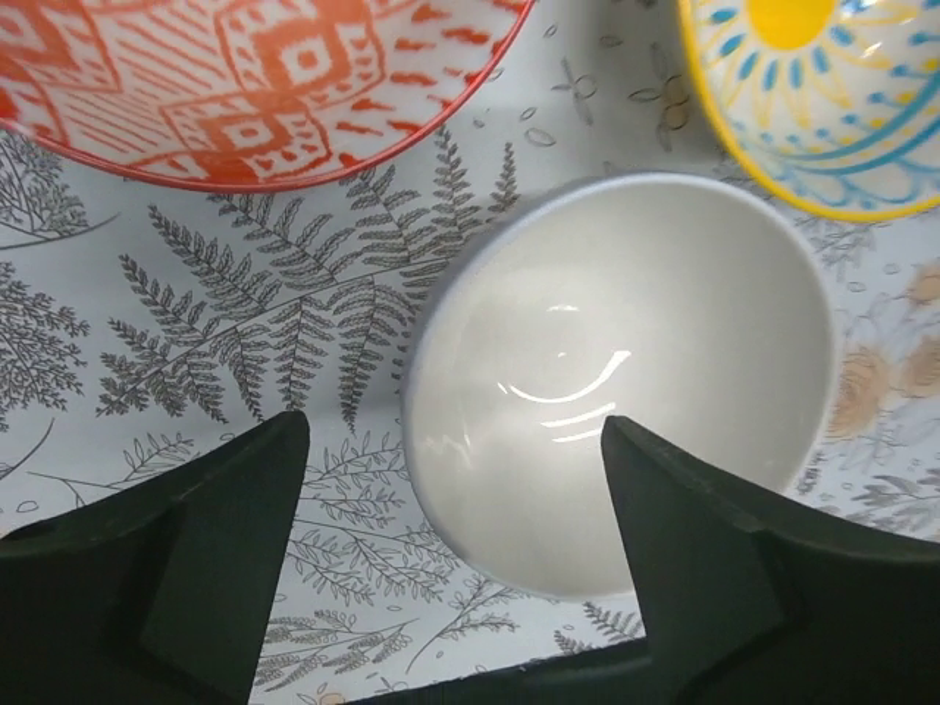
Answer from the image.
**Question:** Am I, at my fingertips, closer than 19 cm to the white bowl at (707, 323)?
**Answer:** yes

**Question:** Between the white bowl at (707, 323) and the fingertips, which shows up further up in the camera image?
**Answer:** the white bowl at (707, 323)

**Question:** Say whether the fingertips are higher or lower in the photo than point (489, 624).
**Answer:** higher

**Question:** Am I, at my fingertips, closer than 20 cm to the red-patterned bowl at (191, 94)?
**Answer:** yes

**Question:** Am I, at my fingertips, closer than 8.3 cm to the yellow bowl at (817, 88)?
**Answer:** no

